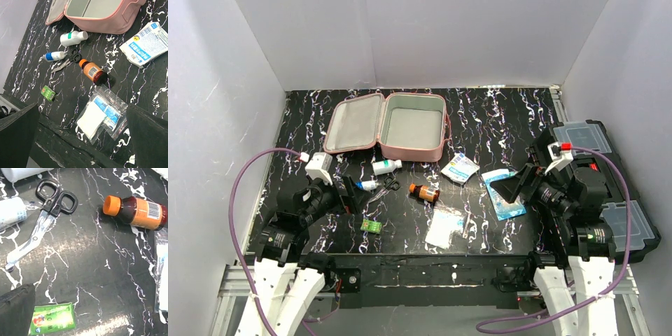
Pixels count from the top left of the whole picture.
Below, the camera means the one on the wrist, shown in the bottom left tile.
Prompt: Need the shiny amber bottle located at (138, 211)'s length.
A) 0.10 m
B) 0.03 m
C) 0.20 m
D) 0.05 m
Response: A) 0.10 m

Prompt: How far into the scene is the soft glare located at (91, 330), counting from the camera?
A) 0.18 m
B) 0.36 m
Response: B) 0.36 m

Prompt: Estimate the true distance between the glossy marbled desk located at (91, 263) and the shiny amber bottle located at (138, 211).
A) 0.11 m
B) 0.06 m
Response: A) 0.11 m

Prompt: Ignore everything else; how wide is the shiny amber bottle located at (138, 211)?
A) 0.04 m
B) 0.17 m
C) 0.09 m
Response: A) 0.04 m

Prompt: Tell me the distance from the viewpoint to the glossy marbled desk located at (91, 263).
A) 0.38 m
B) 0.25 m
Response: A) 0.38 m

